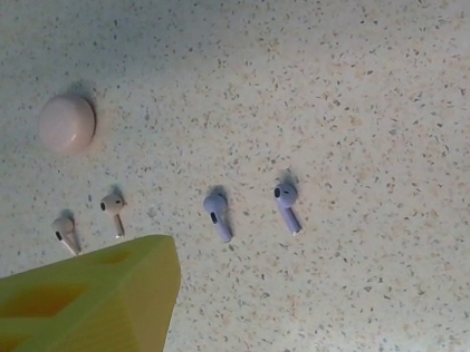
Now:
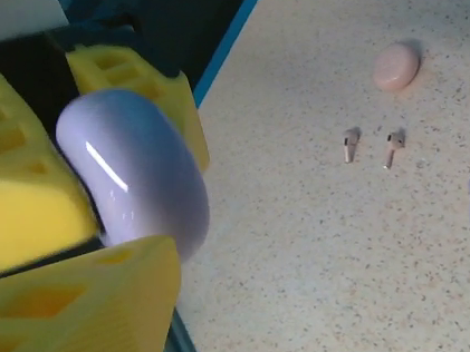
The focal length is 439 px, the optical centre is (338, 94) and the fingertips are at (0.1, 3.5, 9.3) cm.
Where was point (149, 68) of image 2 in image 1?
out of view
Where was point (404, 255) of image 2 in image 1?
[187, 311]
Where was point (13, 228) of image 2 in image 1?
out of view
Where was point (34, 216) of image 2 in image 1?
out of view
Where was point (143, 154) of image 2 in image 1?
out of view
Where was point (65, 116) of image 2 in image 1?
out of view
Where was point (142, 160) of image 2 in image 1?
out of view
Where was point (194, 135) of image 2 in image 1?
out of view
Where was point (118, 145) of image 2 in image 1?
out of view
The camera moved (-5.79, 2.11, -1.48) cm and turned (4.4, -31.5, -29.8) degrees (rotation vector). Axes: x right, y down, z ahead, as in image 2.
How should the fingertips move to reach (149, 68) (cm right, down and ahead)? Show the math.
Same point in image 1: out of view, so can't triangulate
Depth ≈ 15.1 cm
Right of the camera = (x − centre x) × depth / focal length = (149 − 338) × 15.1 / 439 = -6.5 cm
Down from the camera = (y − centre y) × depth / focal length = (68 − 94) × 15.1 / 439 = -0.9 cm
From the fingertips = (right, down, depth) − fingertips = (-6.5, -0.9, 15.1) − (0.1, 3.5, 9.3) = (-6.6, -4.4, 5.8) cm
Is that point where the fingertips would close? no
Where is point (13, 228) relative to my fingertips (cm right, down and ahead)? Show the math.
Same point in image 1: out of view, so can't triangulate
Depth ≈ 10.0 cm
Right of the camera = (x − centre x) × depth / focal length = (13 − 338) × 10.0 / 439 = -7.4 cm
Down from the camera = (y − centre y) × depth / focal length = (228 − 94) × 10.0 / 439 = 3.1 cm
From the fingertips = (right, down, depth) − fingertips = (-7.4, 3.1, 10.0) − (0.1, 3.5, 9.3) = (-7.5, -0.4, 0.7) cm
Is that point where the fingertips would close? no
